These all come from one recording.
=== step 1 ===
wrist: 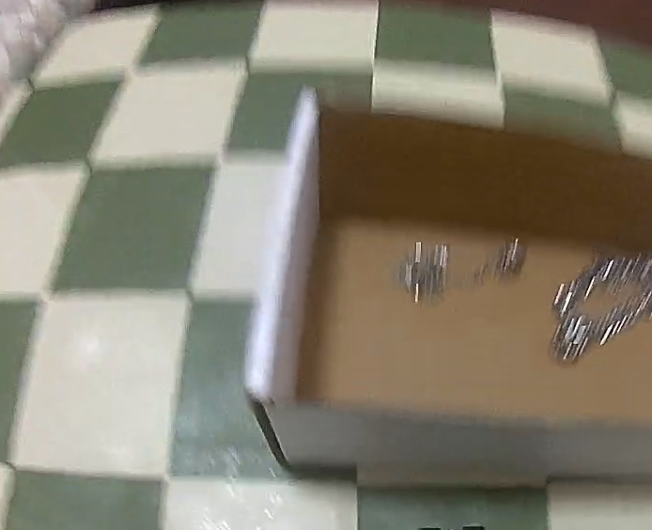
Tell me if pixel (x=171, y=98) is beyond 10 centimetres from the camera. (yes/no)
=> Yes
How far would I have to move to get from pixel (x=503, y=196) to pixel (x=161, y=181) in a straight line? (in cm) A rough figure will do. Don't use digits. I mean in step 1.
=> Seventeen centimetres
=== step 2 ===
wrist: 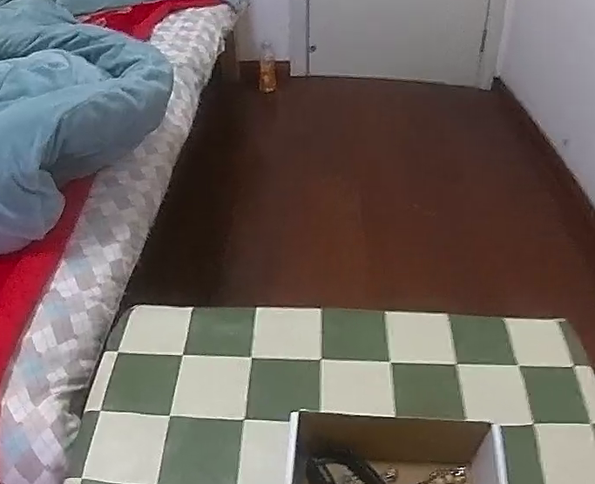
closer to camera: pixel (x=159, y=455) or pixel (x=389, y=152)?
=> Pixel (x=159, y=455)
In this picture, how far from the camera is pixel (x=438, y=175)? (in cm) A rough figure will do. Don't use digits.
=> One hundred seventy-five centimetres
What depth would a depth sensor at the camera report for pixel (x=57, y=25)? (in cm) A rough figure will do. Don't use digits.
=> Ninety-seven centimetres
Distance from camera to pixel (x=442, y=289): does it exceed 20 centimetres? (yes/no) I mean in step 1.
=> Yes
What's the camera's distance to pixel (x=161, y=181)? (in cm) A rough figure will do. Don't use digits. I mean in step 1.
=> Twenty-nine centimetres
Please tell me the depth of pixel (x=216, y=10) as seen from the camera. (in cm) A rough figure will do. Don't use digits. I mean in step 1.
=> Thirty-eight centimetres
